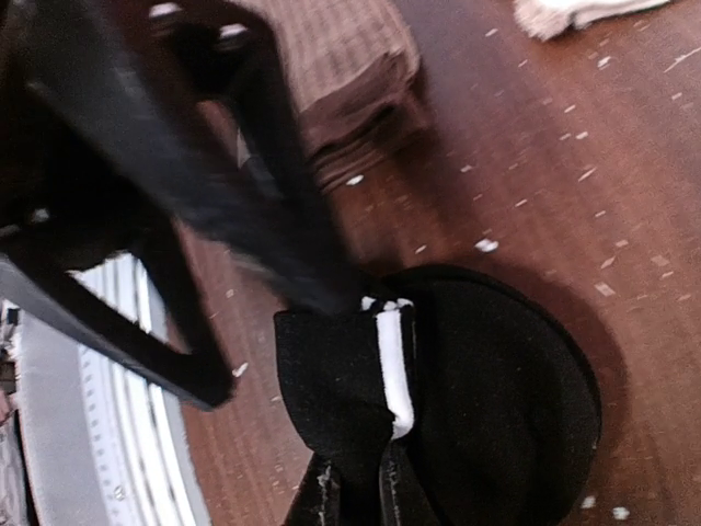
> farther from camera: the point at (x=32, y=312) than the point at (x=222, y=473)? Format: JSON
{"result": false}
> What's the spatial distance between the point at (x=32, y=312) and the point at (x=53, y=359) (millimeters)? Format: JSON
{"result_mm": 321}
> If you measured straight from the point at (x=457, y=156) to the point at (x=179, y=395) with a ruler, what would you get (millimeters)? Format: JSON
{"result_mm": 102}
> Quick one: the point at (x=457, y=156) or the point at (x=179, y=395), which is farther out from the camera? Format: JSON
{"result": "point at (x=457, y=156)"}
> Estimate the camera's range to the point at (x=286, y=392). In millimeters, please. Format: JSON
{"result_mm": 94}
